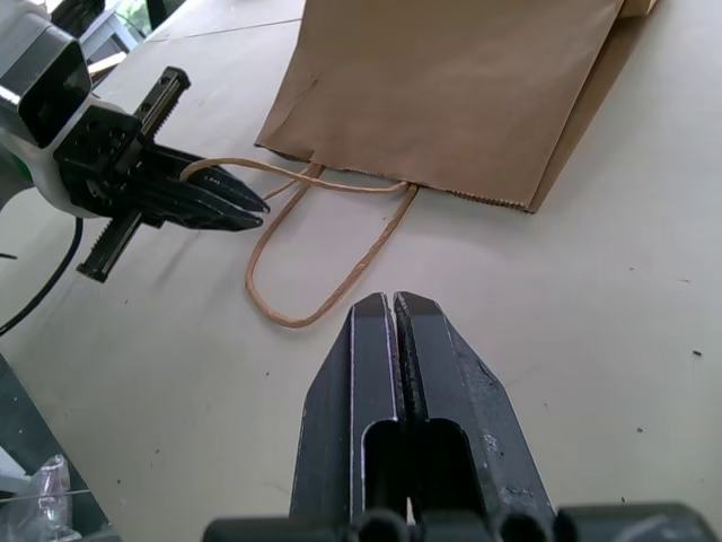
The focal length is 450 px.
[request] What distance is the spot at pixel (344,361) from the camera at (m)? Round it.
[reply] 0.07 m
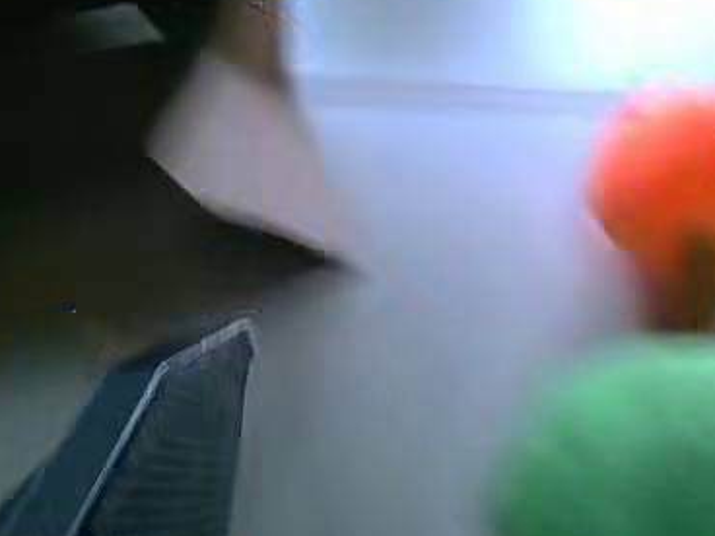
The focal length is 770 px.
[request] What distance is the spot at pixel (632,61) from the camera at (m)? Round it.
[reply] 0.30 m
